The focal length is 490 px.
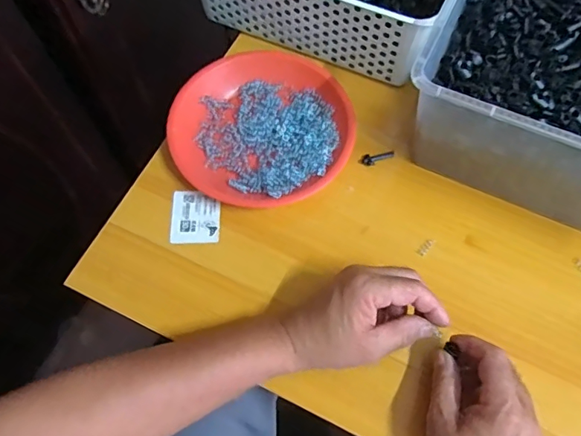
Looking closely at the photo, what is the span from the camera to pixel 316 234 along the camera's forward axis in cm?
49.9

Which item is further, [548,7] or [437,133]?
[548,7]

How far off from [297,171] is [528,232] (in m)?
0.242

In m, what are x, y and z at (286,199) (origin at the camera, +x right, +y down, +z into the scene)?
(-0.005, -0.018, 0.493)

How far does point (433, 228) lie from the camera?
0.496 m

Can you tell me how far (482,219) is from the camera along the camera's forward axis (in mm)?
501

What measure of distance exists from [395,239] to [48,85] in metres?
0.470

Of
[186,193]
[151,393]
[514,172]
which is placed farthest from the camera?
[186,193]

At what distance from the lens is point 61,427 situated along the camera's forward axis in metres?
0.349

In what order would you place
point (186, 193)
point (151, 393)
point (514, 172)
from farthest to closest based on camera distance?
point (186, 193), point (514, 172), point (151, 393)

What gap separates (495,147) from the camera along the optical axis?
451 mm

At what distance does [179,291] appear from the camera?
48.0 centimetres

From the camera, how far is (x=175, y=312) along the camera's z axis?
1.550 feet

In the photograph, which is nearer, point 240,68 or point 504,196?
point 504,196

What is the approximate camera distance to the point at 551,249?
489 millimetres

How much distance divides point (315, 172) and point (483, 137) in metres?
0.162

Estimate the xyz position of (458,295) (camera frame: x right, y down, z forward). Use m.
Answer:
(0.163, 0.075, 0.478)

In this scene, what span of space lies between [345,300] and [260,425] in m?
0.189

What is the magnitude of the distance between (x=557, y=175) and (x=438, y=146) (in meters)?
0.109

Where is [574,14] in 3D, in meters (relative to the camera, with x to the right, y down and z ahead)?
(0.309, -0.221, 0.536)

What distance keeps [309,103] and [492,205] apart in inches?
8.71

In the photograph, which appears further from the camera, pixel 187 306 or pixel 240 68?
pixel 240 68

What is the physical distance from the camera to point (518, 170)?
18.29 inches
